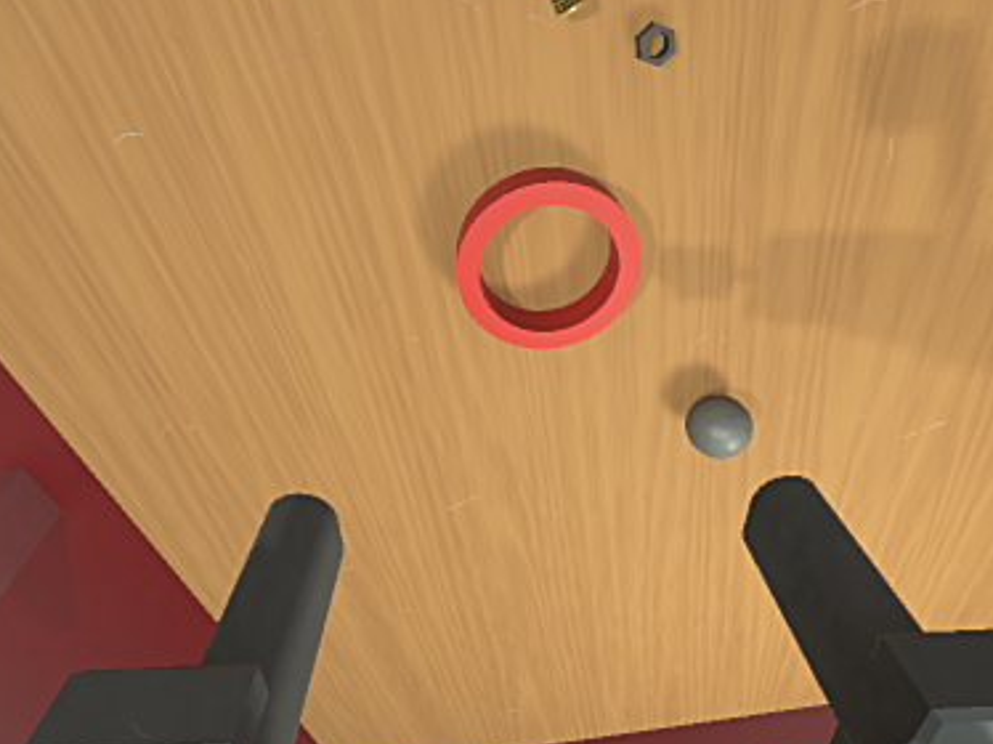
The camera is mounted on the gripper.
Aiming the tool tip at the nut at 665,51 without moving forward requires 3.0 inches to the right and 2.9 inches up.
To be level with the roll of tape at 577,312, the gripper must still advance 8.5 inches.
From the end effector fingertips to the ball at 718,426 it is 11.0 inches.
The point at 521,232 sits 8.8 inches from the gripper's fingertips.
